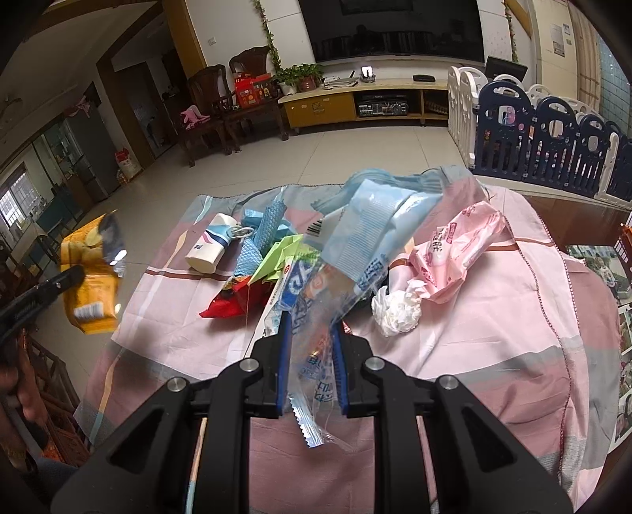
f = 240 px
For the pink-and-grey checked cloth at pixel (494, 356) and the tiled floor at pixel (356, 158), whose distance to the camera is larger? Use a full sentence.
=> Given the pink-and-grey checked cloth at pixel (494, 356) and the tiled floor at pixel (356, 158), the farther one from the lens is the tiled floor.
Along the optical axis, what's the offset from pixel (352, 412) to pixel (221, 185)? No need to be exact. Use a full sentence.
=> In this image, pixel (221, 185) is behind pixel (352, 412) by roughly 66 in.
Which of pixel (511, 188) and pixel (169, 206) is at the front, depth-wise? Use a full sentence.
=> Weighing pixel (511, 188) against pixel (169, 206) for camera distance, the nearer is pixel (511, 188).
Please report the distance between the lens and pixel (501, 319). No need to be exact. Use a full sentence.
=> Looking through the camera, pixel (501, 319) is about 8 in away.
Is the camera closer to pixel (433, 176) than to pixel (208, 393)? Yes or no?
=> No.
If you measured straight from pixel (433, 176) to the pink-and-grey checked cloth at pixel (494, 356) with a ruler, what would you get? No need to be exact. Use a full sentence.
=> Taking depth into account, pixel (433, 176) and the pink-and-grey checked cloth at pixel (494, 356) are 12 in apart.
